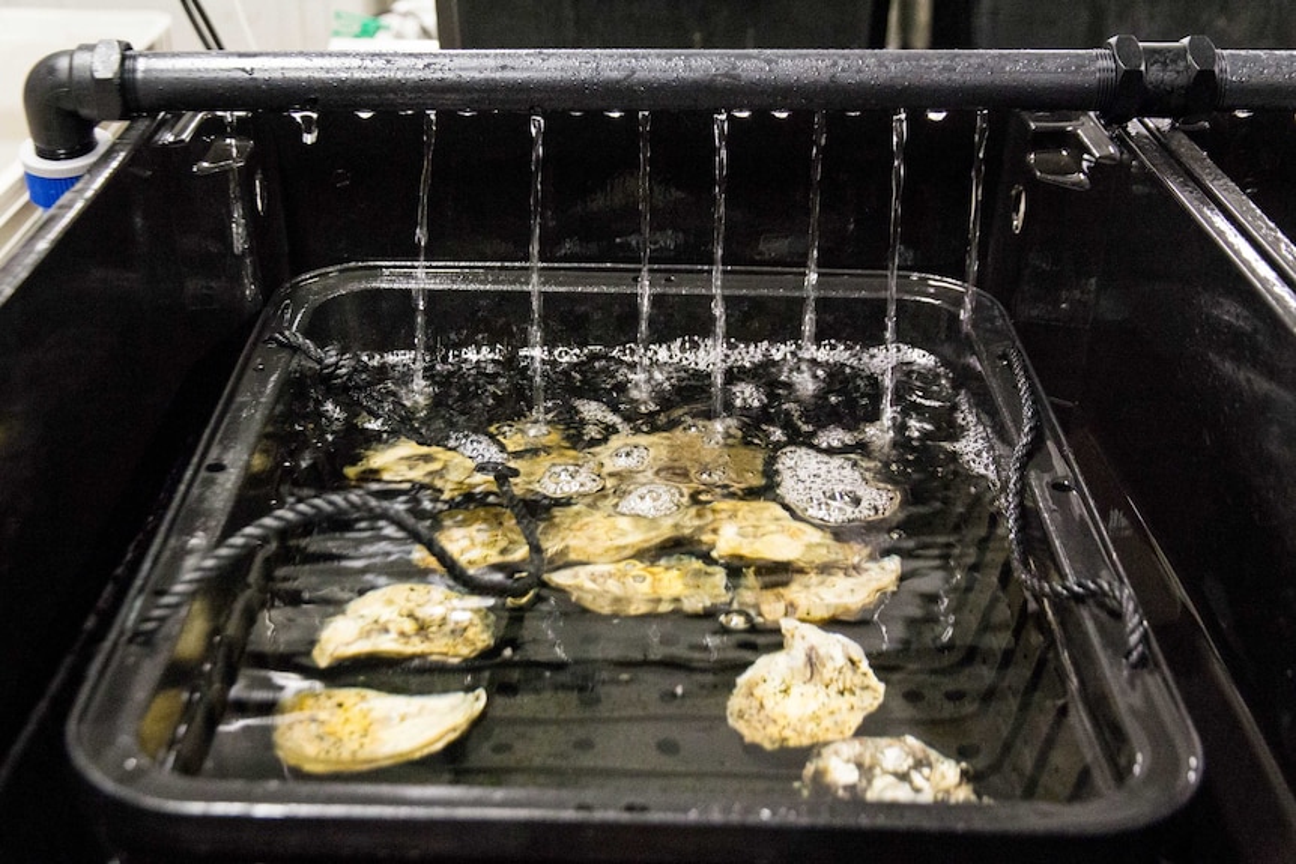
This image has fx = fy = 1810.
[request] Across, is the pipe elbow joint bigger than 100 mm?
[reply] no
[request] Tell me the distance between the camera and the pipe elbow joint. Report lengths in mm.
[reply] I'd say 975 mm.
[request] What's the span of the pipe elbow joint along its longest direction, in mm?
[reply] It measures roughly 73 mm.
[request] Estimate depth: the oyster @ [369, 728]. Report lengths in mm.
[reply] Estimated at 852 mm.
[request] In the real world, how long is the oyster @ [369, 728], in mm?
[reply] Around 98 mm, longest side.
